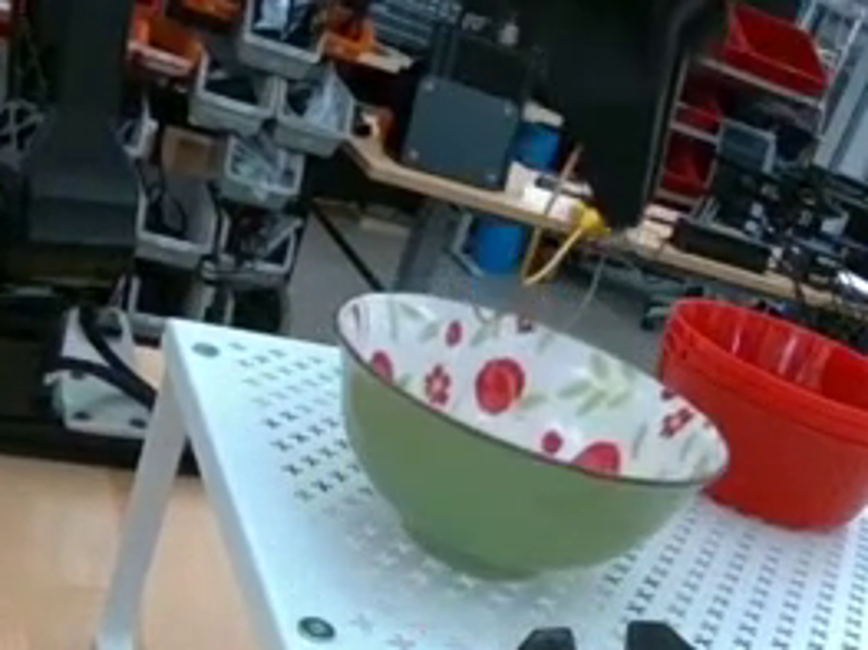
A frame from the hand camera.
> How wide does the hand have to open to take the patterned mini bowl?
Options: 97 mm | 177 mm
97 mm
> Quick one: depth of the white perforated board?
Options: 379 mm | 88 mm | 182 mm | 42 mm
379 mm
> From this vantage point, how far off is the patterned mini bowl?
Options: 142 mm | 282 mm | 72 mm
282 mm
